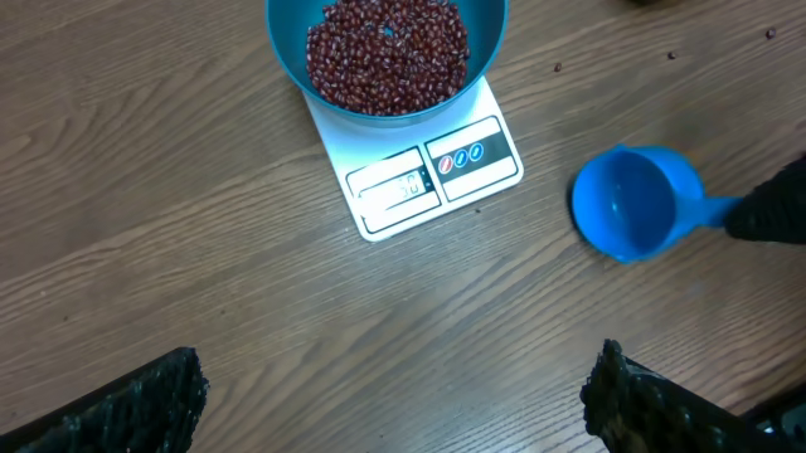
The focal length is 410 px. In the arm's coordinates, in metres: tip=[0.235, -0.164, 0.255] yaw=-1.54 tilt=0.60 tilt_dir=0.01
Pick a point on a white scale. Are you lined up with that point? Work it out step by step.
White scale: pixel (416, 170)
Where the gripper would land if lowered straight down: (398, 310)
Offset right in the picture ≈ 0.014 m
Offset up in the picture ≈ 0.120 m
Picture right, in the arm's axes = (cos(yaw), sin(yaw)) = (cos(-1.54), sin(-1.54)) = (0.031, -1.000)
Picture up, in the arm's axes = (-sin(yaw), cos(yaw)) = (1.000, 0.031)
Move = offset right · picture right + offset up · picture up = 0.014 · (0.031, -1.000) + 0.120 · (1.000, 0.031) = (0.120, -0.010) m
Target = tip + move = (0.235, -0.164) + (0.120, -0.010) = (0.355, -0.174) m
Distance to move = √(0.120² + (-0.010)²) = 0.120 m
Lined up (within 0.02 m)? 0.120 ≥ 0.02, so no
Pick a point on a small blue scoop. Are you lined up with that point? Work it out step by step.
Small blue scoop: pixel (642, 205)
Where the gripper would land if lowered straight down: (398, 310)
Offset right in the picture ≈ 0.193 m
Offset up in the picture ≈ 0.085 m
Picture right, in the arm's axes = (cos(yaw), sin(yaw)) = (cos(-1.54), sin(-1.54)) = (0.031, -1.000)
Picture up, in the arm's axes = (-sin(yaw), cos(yaw)) = (1.000, 0.031)
Move = offset right · picture right + offset up · picture up = 0.193 · (0.031, -1.000) + 0.085 · (1.000, 0.031) = (0.091, -0.190) m
Target = tip + move = (0.235, -0.164) + (0.091, -0.190) = (0.326, -0.354) m
Distance to move = √(0.091² + (-0.190)²) = 0.211 m
Lined up (within 0.02 m)? 0.211 ≥ 0.02, so no
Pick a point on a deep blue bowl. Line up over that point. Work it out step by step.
Deep blue bowl: pixel (482, 23)
Where the gripper would land if lowered straight down: (398, 310)
Offset right in the picture ≈ 0.064 m
Offset up in the picture ≈ 0.225 m
Picture right, in the arm's axes = (cos(yaw), sin(yaw)) = (cos(-1.54), sin(-1.54)) = (0.031, -1.000)
Picture up, in the arm's axes = (-sin(yaw), cos(yaw)) = (1.000, 0.031)
Move = offset right · picture right + offset up · picture up = 0.064 · (0.031, -1.000) + 0.225 · (1.000, 0.031) = (0.227, -0.057) m
Target = tip + move = (0.235, -0.164) + (0.227, -0.057) = (0.462, -0.221) m
Distance to move = √(0.227² + (-0.057)²) = 0.234 m
Lined up to begin with (within 0.02 m)? 0.234 ≥ 0.02, so no
